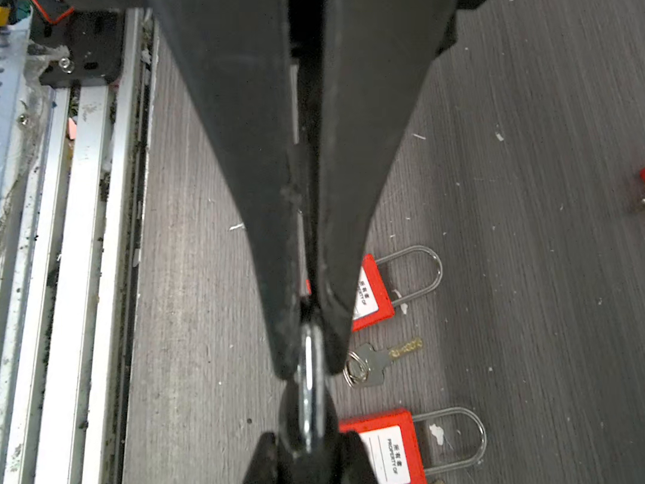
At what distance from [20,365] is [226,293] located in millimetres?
138

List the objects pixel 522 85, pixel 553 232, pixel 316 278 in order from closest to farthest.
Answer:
pixel 316 278 → pixel 553 232 → pixel 522 85

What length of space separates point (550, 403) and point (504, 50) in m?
0.237

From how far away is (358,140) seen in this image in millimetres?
68

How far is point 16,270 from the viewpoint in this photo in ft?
0.881

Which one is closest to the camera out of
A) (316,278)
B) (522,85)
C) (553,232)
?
(316,278)

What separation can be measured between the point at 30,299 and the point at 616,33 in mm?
466

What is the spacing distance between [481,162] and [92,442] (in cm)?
30.8

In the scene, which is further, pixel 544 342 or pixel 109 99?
pixel 109 99

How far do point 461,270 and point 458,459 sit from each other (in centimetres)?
10.6

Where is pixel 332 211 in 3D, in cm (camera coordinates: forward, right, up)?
(7.3, 0.2, 0.5)

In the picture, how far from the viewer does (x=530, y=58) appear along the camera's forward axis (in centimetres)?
30.8

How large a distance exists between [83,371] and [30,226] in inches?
4.04

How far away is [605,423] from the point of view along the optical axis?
0.253 meters

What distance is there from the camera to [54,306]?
275 millimetres

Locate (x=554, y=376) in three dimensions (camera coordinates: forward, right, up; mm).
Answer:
(258, 143, -77)

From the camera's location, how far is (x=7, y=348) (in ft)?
0.847

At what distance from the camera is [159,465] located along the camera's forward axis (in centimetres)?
24.9

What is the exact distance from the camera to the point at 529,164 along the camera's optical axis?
289mm

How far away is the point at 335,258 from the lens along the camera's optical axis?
77 millimetres

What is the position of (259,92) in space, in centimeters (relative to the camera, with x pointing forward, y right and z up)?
(6.1, -1.0, 2.2)

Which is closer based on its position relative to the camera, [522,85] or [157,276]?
[157,276]

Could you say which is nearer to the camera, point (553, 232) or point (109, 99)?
point (553, 232)
